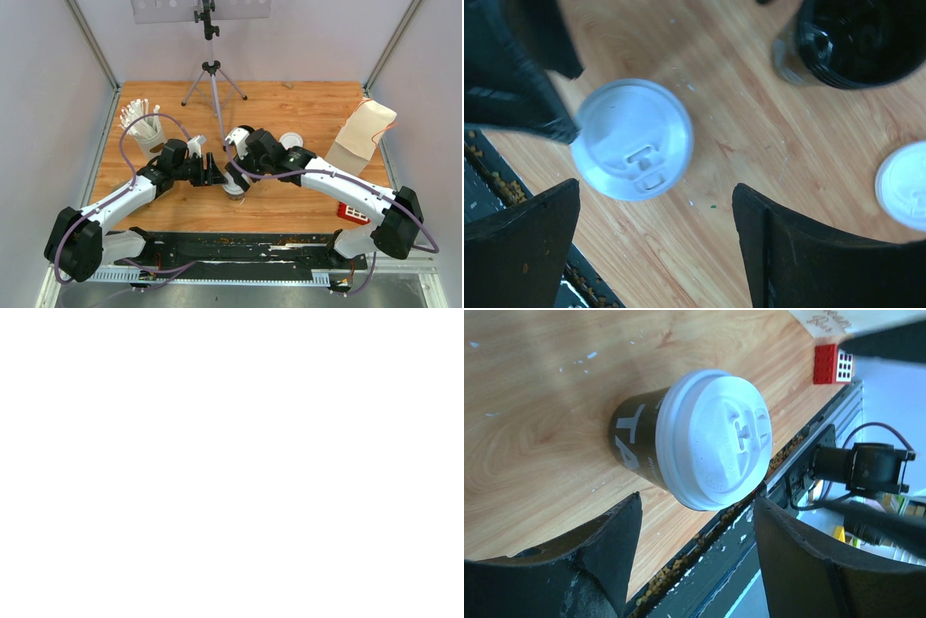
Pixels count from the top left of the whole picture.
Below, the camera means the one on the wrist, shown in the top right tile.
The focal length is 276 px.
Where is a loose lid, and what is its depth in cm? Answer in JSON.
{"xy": [913, 186], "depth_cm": 28.9}
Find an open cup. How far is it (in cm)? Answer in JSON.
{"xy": [868, 38], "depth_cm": 22.8}
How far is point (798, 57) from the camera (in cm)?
20.3
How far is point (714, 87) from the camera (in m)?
0.29
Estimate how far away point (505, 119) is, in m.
0.14
